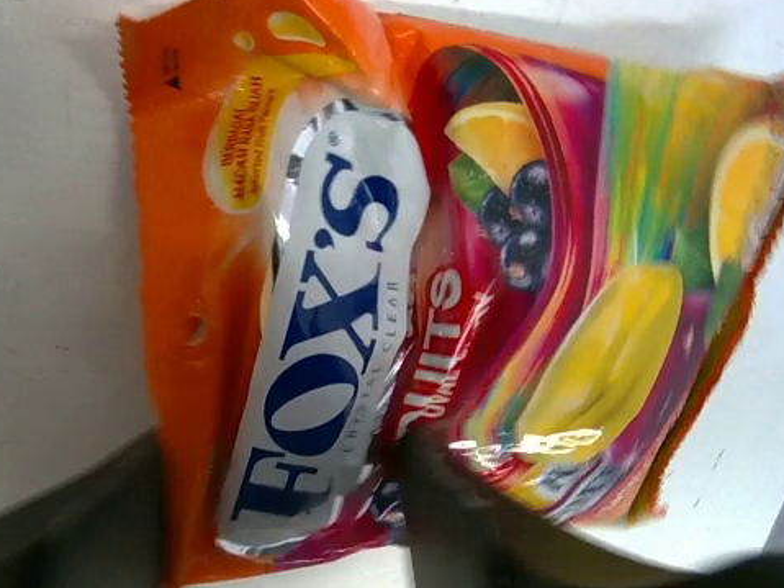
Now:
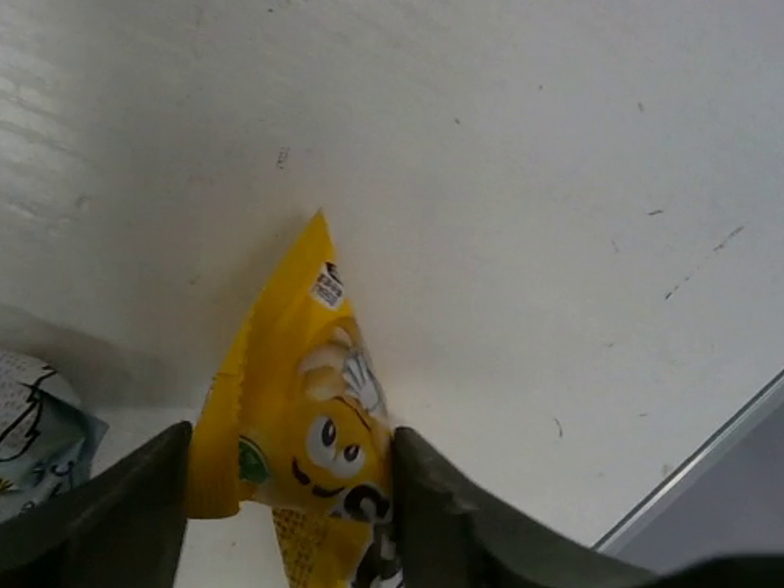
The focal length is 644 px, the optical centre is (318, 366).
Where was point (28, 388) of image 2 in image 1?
out of view
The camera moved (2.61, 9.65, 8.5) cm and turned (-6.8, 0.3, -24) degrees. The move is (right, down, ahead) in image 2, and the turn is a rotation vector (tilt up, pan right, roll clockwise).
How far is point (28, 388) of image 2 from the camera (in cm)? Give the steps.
In image 1: out of view, so can't triangulate
Depth by eye ≈ 13.1 cm
